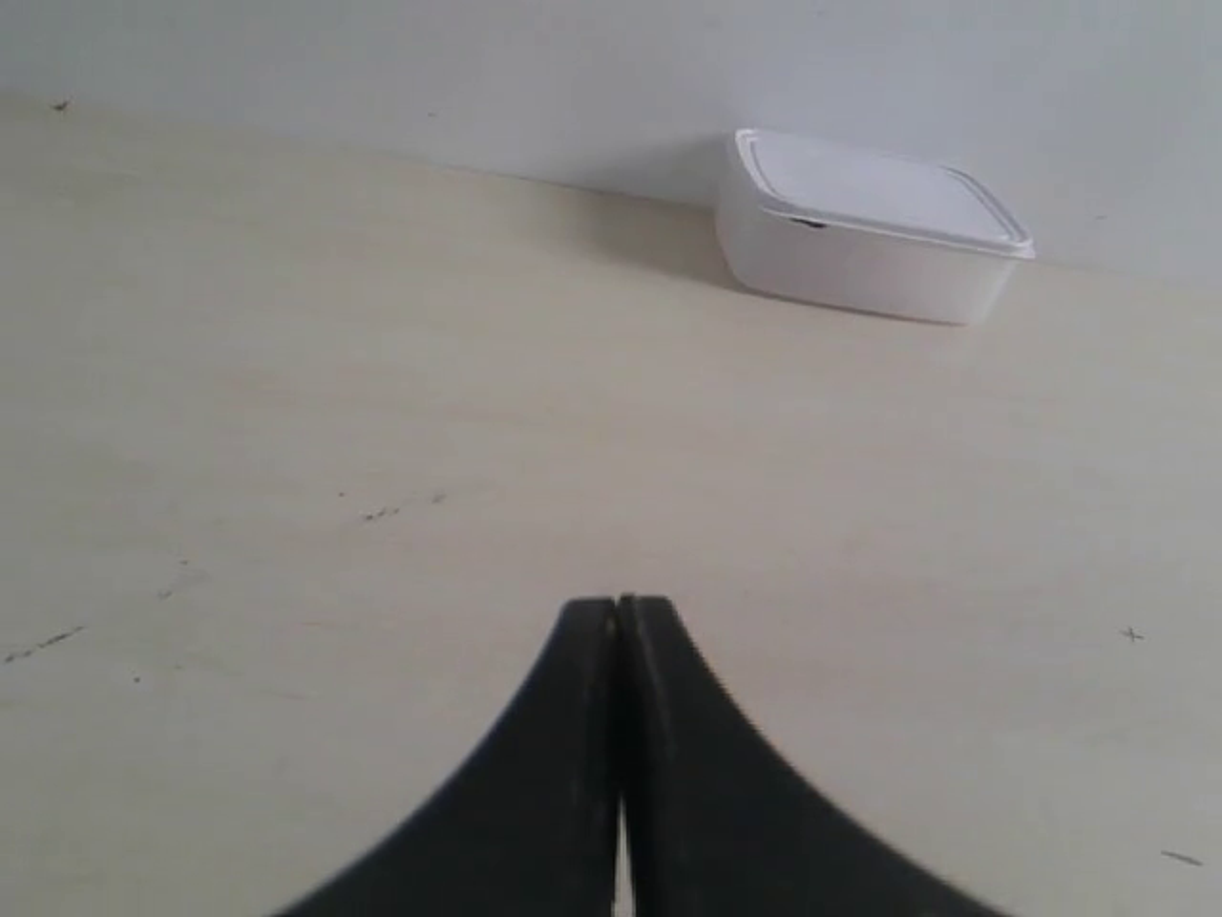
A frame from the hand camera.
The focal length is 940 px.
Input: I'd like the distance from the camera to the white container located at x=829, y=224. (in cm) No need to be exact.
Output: Around 56 centimetres.
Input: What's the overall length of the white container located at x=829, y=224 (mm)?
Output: It's about 188 millimetres long.
